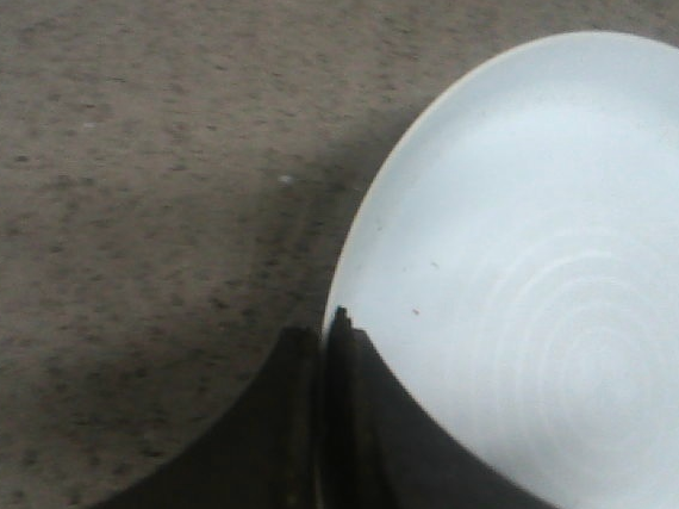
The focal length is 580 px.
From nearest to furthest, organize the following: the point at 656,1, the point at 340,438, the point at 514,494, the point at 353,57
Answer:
1. the point at 514,494
2. the point at 340,438
3. the point at 353,57
4. the point at 656,1

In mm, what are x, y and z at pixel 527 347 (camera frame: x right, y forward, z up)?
(53, 169, -26)

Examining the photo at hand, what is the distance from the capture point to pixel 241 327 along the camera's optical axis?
0.650ft

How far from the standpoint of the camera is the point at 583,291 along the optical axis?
177 mm

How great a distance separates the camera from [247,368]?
194mm

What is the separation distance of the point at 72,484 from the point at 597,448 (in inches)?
6.11

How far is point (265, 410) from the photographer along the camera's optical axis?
0.087 meters

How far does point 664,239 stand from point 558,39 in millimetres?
74

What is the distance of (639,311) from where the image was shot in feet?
0.601

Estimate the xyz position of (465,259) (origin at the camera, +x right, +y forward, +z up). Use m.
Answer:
(0.036, 0.166, -0.001)

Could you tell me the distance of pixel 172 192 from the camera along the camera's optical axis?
20.6cm

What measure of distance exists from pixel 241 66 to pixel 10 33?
0.085 meters

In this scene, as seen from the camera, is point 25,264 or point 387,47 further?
point 387,47

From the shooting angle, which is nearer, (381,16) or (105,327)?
(105,327)

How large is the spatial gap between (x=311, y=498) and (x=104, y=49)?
0.660 ft

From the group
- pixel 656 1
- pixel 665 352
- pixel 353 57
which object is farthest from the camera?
pixel 656 1

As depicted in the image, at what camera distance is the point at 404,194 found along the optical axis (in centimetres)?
16.0

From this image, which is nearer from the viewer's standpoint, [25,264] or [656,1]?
[25,264]

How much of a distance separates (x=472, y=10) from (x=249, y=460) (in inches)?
9.23

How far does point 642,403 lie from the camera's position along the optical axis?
0.180 m

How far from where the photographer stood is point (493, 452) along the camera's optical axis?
0.534ft

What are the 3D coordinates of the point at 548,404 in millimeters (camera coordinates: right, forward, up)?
(59, 170, -43)

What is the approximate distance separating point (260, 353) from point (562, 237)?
0.103m
